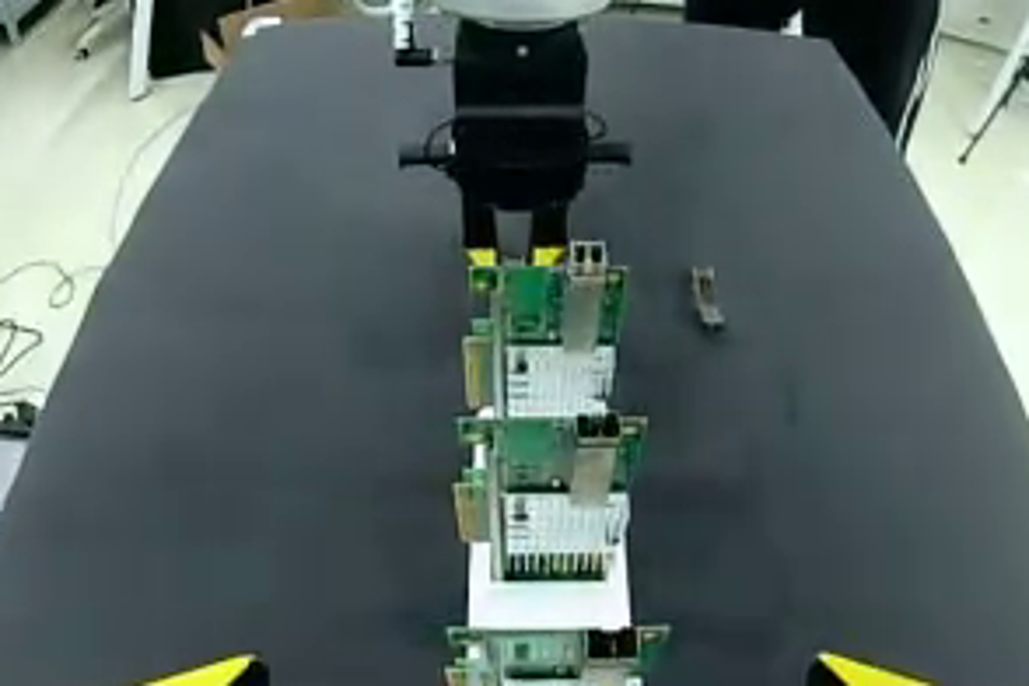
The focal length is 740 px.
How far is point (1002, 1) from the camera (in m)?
2.51
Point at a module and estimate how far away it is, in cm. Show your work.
Location: (540, 495)
Endpoints: (456, 497), (628, 497)
Apparent span = 628 - 456 = 172 px
Actual span ~ 6.8 cm
Depth = focal length * actual span / apparent span = 740 * 6.8 / 172 = 29.3 cm
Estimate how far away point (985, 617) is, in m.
0.35
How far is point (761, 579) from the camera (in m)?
0.37
